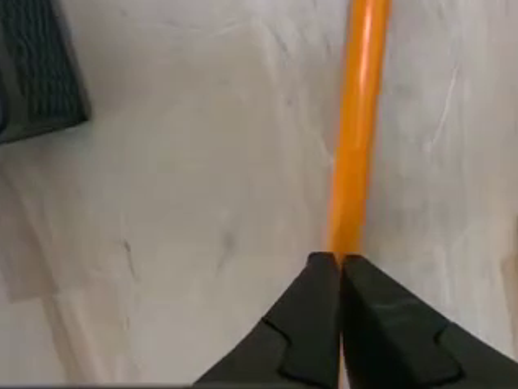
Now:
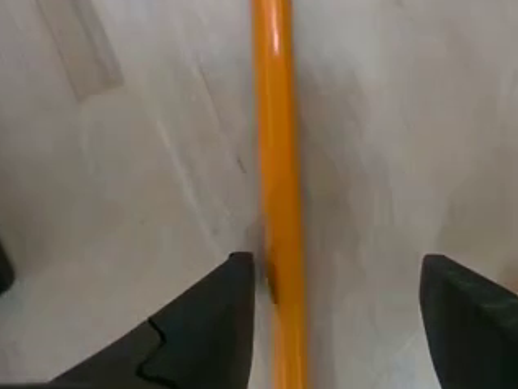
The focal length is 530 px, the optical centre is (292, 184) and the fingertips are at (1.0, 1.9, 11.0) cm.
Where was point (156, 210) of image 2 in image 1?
[236, 72]
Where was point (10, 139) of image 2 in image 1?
out of view
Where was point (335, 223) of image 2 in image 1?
[407, 113]
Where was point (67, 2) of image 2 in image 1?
out of view
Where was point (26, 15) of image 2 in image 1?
out of view
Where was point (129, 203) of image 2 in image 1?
[212, 62]
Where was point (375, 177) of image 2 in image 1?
[451, 77]
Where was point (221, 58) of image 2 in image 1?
out of view
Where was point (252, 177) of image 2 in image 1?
[335, 61]
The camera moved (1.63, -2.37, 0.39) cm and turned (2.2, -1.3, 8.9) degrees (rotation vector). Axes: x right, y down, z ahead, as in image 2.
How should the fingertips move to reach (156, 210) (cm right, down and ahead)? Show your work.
Same point in image 1: (236, 72)
Lens distortion: small
With the camera's turn undone = (236, 72) rotated by (-2.2, 1.3, -8.9) degrees = (234, 102)
Disparity in y = 102 - 210 = -108 px
Pixels from centre = 102 - 184 = -82 px
Depth = (focal length * move down - pixels from centre * move ahead) / disparity = (530 * (-2.37) - (-82) * 0.39) / (-108) = (-1256.1 - (-31.98)) / (-108) = -1224.12 / (-108) = 11.3 cm
Right of the camera = (x - centre x) * depth / focal length = (156 - 292) * 11.3 / 530 = -2.9 cm
Down from the camera = (y - centre y) * depth / focal length = (210 - 184) * 11.3 / 530 = 0.6 cm
From the fingertips = (right, down, depth) - fingertips = (-2.9, 0.6, 11.3) - (1.0, 1.9, 11.0) = (-3.9, -1.3, 0.3) cm
Between the fingers? maybe
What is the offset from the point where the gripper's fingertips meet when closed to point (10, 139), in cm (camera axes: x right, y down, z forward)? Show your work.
Same point in image 1: out of view, so can't triangulate
Depth ≈ 11.2 cm
Right of the camera = (x - centre x) * depth / focal length = (10 - 292) * 11.2 / 530 = -6.0 cm
Down from the camera = (y - centre y) * depth / focal length = (139 - 184) * 11.2 / 530 = -1.0 cm
From the fingertips = (right, down, depth) - fingertips = (-6.0, -1.0, 11.2) - (1.0, 1.9, 11.0) = (-7.0, -2.9, 0.2) cm
Between the fingers? no
